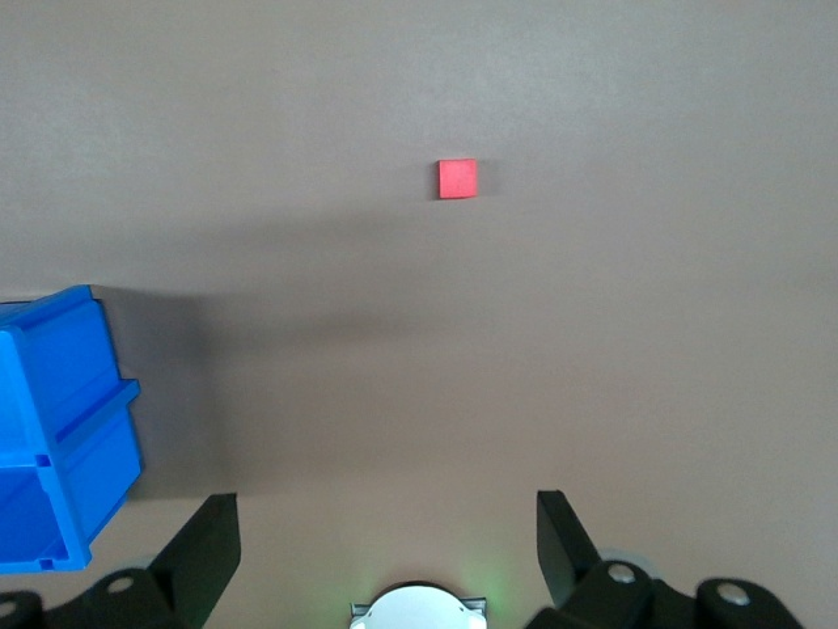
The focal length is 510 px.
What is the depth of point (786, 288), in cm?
55.3
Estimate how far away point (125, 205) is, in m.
0.524
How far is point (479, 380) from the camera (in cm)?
58.9
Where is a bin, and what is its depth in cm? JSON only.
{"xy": [59, 434], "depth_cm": 47.1}
